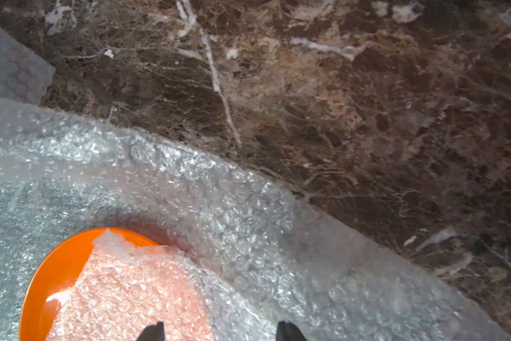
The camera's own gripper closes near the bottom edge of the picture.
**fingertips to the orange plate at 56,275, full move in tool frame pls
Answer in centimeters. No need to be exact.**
left: 12, then down: 6, then forward: 9

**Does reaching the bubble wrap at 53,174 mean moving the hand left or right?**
left

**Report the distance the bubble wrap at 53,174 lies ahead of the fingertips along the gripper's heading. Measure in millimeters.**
138

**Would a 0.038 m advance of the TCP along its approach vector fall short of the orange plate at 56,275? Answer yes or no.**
yes

